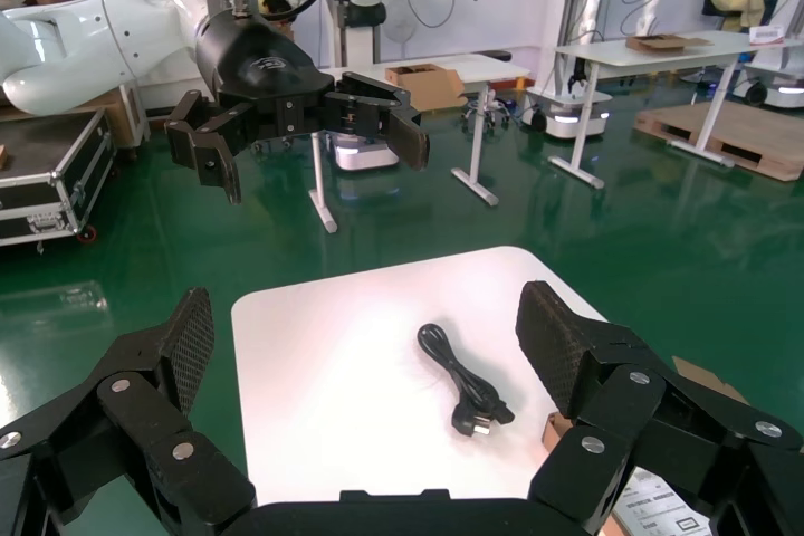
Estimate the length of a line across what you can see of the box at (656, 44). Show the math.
Physical span ≈ 44.4 cm
Edge pixels: (627, 44), (710, 44)
Span in the image = 710 - 627 = 83 px
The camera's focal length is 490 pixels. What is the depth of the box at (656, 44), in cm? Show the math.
Depth = focal length × physical span / span in the image = 490 × 44.4 / 83 = 262.1 cm
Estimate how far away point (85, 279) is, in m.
2.347
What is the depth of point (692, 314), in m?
1.908
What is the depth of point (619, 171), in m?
3.090
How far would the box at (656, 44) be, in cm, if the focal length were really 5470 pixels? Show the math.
Depth = focal length × physical span / span in the image = 5470 × 44.4 / 83 = 2926.1 cm
